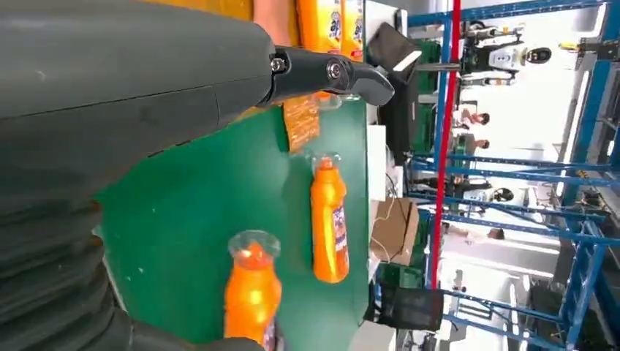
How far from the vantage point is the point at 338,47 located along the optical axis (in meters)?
0.56

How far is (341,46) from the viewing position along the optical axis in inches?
22.78

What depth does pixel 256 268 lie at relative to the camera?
42.2cm

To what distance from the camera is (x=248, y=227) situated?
1.636ft

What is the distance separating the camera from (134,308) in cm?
33.4

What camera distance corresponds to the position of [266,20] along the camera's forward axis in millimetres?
470
